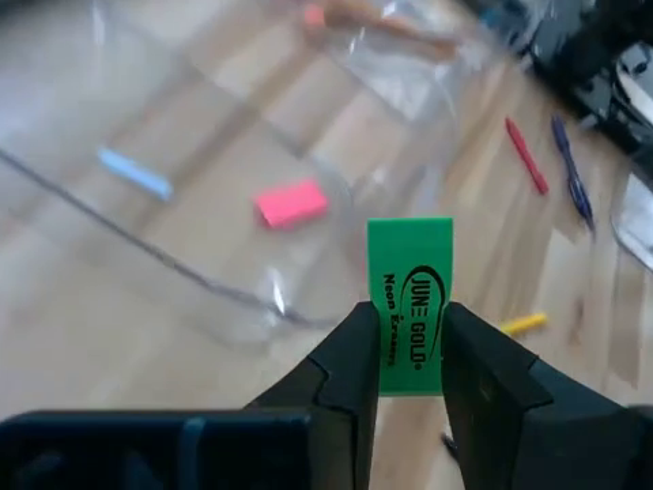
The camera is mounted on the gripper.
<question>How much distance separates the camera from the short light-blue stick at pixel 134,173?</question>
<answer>26.6 centimeters</answer>
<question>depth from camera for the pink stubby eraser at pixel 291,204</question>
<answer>29.3 centimeters</answer>
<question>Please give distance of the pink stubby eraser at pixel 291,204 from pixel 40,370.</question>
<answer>15.8 centimeters</answer>
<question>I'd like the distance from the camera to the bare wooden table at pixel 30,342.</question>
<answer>21.8 centimeters</answer>
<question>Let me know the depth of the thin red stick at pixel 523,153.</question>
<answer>42.2 centimeters</answer>
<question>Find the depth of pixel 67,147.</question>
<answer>25.7 centimeters</answer>
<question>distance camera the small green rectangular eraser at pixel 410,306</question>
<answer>9.9 centimeters</answer>
